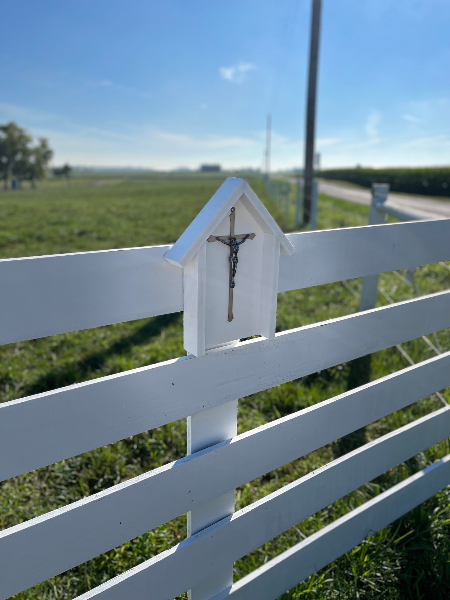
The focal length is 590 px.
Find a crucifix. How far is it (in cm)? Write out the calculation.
Location: (233, 254)
Endpoints: (230, 321), (233, 206)
Span in pixels = √((233 - 230)² + (321 - 206)²) = 115 px
Real span ≈ 23.1 cm
Depth = focal length · real span / span in pixels = 590 · 23.1 / 115 = 118.5 cm
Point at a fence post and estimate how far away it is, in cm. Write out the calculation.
Location: (374, 219)
Endpoints: (367, 309), (381, 183)
Span in pixels = √((381 - 367)² + (309 - 183)²) = 127 px
Real span ≈ 74.2 cm
Depth = focal length · real span / span in pixels = 590 · 74.2 / 127 = 344.7 cm
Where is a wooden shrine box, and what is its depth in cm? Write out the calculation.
Location: (219, 271)
Endpoints: (219, 345), (242, 179)
Span in pixels = √((242 - 219)² + (345 - 179)²) = 168 px
Real span ≈ 34.2 cm
Depth = focal length · real span / span in pixels = 590 · 34.2 / 168 = 120.1 cm
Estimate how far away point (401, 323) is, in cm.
172.6
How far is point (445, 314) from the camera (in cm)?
187.4
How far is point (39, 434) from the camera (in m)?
1.094
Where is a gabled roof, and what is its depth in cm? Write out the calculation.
Location: (217, 215)
Endpoints: (164, 257), (262, 205)
Span in pixels = √((262 - 164)² + (257 - 205)²) = 111 px
Real span ≈ 21.4 cm
Depth = focal length · real span / span in pixels = 590 · 21.4 / 111 = 113.7 cm
